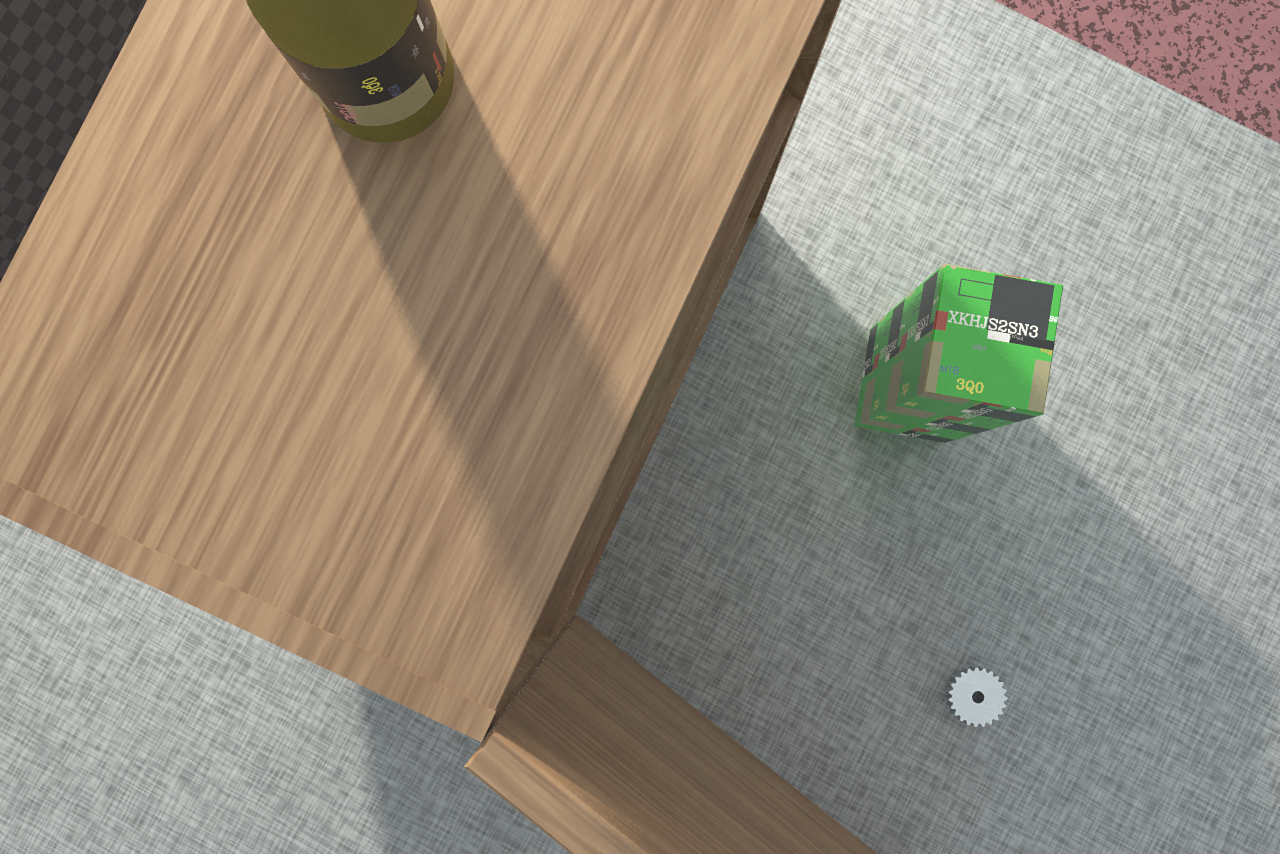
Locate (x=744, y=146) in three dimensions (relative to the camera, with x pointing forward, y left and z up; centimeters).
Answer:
(35.3, -3.3, 8.7)

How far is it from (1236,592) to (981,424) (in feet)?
0.883

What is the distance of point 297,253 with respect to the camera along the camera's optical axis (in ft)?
1.149

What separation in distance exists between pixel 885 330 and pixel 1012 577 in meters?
0.203

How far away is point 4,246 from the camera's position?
3.890 ft

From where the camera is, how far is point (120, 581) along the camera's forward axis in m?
0.805

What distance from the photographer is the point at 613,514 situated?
2.622 ft

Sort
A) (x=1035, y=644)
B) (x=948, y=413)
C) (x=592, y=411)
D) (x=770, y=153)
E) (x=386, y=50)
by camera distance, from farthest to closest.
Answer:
(x=1035, y=644) > (x=948, y=413) > (x=770, y=153) > (x=592, y=411) > (x=386, y=50)

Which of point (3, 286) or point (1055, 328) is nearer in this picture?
point (3, 286)

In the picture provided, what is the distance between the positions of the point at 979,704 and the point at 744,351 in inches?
11.61

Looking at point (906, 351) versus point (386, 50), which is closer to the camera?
point (386, 50)

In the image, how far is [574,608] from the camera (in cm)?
77.2

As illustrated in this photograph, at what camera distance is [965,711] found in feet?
2.572

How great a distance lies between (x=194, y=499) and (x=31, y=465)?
2.00 inches

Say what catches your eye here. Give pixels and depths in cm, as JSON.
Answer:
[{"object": "box", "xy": [960, 356], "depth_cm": 61.6}]

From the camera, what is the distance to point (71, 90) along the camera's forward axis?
116.3 cm

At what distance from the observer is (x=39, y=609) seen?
80.3 cm

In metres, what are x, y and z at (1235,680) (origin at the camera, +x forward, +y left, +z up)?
(0.798, -0.418, -0.178)
